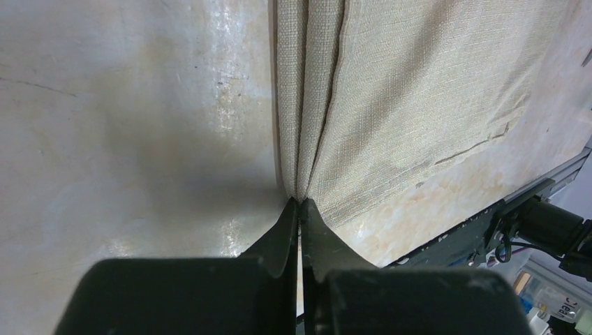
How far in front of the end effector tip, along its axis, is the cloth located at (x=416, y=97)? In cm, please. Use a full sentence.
The forward distance from the fingertips along the gripper's pointing direction to the cloth located at (x=416, y=97) is 6.0 cm.
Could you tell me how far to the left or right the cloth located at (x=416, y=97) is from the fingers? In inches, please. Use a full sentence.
Taken left-right from the claw, the cloth located at (x=416, y=97) is located 2.6 in to the right.
